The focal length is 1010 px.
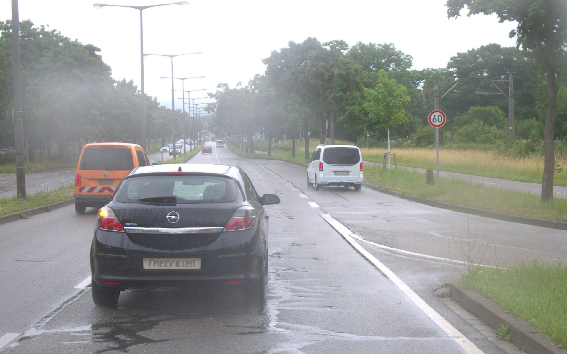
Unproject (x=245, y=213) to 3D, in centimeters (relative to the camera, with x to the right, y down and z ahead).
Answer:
(-32, 35, 892)

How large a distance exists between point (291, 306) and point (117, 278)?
1.54 meters

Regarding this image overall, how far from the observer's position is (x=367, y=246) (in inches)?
668

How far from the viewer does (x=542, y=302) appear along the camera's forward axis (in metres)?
9.11

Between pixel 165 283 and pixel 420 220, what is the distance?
15.9 metres

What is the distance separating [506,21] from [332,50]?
43.6 meters

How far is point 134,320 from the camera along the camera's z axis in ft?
29.4

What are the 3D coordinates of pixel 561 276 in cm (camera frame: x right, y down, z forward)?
(300, 110, 1085)

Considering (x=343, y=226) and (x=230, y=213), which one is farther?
(x=343, y=226)

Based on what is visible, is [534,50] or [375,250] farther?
[534,50]

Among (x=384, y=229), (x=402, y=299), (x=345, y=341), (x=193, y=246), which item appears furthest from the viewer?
(x=384, y=229)

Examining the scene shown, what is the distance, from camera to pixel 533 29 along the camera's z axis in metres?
26.5

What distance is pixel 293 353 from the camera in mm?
8669

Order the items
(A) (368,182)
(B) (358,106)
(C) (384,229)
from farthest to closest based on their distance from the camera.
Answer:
(B) (358,106) → (A) (368,182) → (C) (384,229)

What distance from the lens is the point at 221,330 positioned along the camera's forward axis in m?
8.72

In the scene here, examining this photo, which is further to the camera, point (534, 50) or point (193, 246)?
point (534, 50)

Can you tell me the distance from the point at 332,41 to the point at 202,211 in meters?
65.2

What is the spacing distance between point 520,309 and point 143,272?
3.34 m

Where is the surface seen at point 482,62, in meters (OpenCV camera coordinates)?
(6.64, -3.63, 33.38)

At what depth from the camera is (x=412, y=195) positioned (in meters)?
35.8

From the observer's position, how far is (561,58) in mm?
25620

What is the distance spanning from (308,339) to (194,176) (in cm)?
178

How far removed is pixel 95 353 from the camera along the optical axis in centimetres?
773
